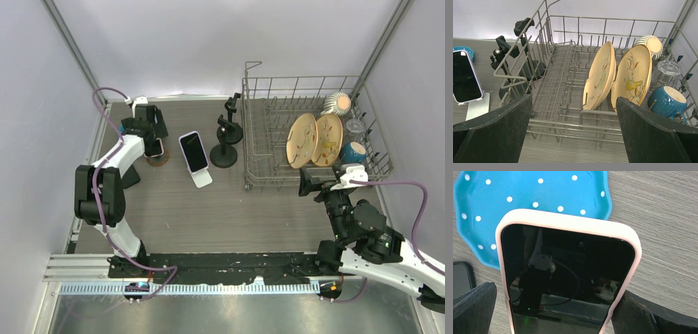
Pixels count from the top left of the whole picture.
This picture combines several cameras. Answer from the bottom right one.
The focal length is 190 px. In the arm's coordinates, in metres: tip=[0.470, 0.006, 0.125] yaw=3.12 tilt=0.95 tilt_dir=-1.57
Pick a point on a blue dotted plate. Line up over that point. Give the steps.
Blue dotted plate: at (530, 190)
Going straight down, the gripper lands at: (550, 287)
Error right in the picture ≈ -0.030 m
Error up in the picture ≈ 0.121 m
Picture right, in the arm's axes = (cos(yaw), sin(yaw)) = (cos(3.12), sin(3.12)) = (-1.000, 0.022)
Picture up, in the arm's axes = (-sin(yaw), cos(yaw)) = (-0.022, -1.000)
Move = error right × picture right + error up × picture up = -0.030 × (-1.000, 0.022) + 0.121 × (-0.022, -1.000) = (0.027, -0.122) m
Goal = tip + move = (0.470, 0.006) + (0.027, -0.122) = (0.497, -0.116) m
Distance to move = √(0.027² + (-0.122)²) = 0.125 m
Lined up before the move (within 0.02 m)? 0.125 ≥ 0.02, so no
